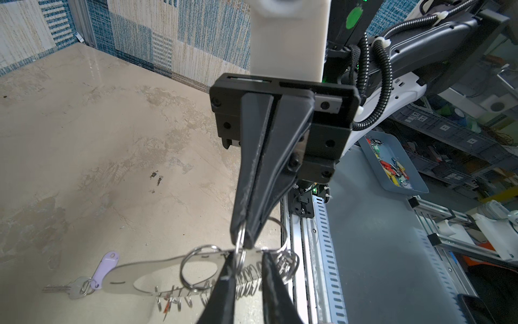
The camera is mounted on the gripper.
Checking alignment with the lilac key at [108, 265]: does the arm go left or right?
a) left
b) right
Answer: a) left
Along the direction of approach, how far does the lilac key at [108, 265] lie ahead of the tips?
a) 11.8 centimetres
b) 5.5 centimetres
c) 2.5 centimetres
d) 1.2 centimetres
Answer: a) 11.8 centimetres
